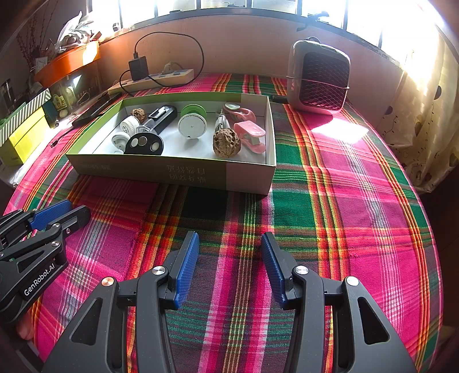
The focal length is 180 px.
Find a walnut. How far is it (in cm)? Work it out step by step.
Location: (227, 143)
Opposite edges: (213, 147), (239, 138)
Apparent size = sqrt((239 - 213)**2 + (147 - 138)**2) = 28 px
Physical size ~ 2.8 cm
Depth = focal length * physical size / apparent size = 180 * 2.8 / 28 = 18.0 cm
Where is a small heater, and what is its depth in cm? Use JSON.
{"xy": [318, 75], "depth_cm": 20.9}
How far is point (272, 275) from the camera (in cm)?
8.3
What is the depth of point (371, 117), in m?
0.43
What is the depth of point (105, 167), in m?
0.15
